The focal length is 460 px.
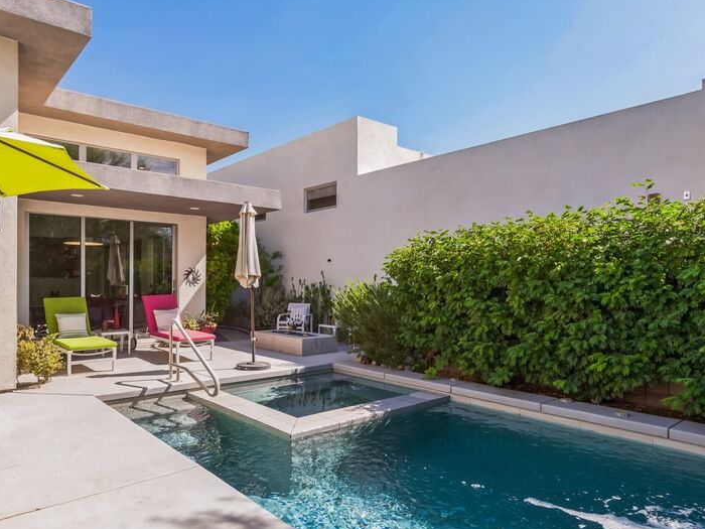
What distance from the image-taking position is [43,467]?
11.9 feet

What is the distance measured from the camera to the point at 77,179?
4296 millimetres

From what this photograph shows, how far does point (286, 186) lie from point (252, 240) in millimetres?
8333

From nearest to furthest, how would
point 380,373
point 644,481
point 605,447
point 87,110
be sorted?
point 644,481 → point 605,447 → point 380,373 → point 87,110

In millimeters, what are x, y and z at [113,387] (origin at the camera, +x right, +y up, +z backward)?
(-3598, -1844, -6495)

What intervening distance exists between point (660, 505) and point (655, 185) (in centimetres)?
671

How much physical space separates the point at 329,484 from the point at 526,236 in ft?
16.4

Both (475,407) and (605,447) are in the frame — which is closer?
(605,447)

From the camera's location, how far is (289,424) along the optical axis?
17.8 ft

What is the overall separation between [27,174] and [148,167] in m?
8.19

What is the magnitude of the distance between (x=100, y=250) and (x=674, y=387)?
11.2 m

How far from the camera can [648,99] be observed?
953 centimetres

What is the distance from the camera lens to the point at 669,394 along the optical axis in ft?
21.2

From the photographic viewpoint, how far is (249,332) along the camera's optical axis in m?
14.2

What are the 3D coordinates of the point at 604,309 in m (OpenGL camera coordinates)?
(3.39, -0.64, -6.78)

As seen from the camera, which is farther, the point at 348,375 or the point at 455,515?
the point at 348,375

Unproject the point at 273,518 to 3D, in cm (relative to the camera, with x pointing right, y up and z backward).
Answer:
(-56, -174, -308)

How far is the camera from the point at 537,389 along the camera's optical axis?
750 cm

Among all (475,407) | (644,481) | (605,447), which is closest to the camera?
(644,481)

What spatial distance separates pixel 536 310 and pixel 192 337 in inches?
238

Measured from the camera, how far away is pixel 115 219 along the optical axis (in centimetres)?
1085

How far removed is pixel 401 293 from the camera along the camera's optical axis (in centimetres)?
895

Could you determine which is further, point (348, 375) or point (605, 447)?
point (348, 375)
